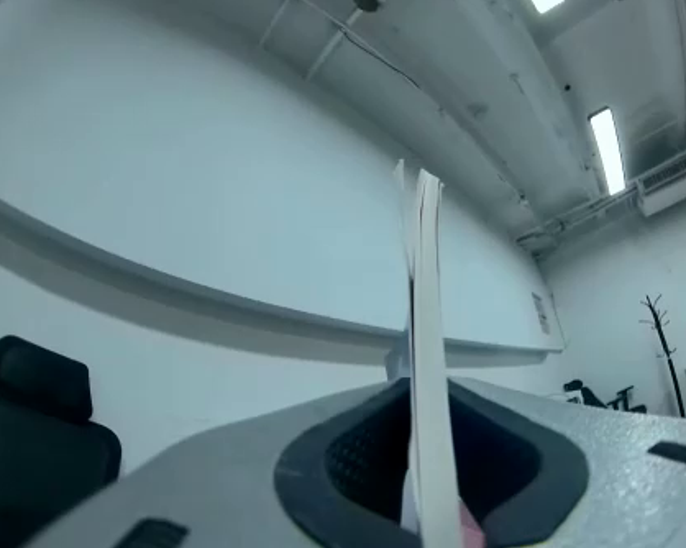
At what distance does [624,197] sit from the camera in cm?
185.6

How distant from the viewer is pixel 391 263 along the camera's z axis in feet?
4.467

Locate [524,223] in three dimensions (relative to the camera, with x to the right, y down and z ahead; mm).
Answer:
(2410, -678, 2713)

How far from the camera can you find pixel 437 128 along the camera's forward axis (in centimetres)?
179.6

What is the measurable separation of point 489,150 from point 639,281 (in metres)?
2.951

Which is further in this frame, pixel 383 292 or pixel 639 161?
pixel 639 161

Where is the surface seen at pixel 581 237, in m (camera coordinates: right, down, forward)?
(3.739, -0.565, 2.748)

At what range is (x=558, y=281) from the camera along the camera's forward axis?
9.837ft

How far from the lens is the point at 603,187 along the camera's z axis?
1966 millimetres

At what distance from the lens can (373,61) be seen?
1.410 m

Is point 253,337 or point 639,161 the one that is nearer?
point 253,337

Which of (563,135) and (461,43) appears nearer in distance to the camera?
(461,43)

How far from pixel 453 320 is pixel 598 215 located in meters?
3.327

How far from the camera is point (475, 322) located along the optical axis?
161.4cm

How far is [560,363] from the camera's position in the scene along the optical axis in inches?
104.35

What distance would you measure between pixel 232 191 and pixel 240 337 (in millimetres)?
572

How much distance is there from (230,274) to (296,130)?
0.915 m
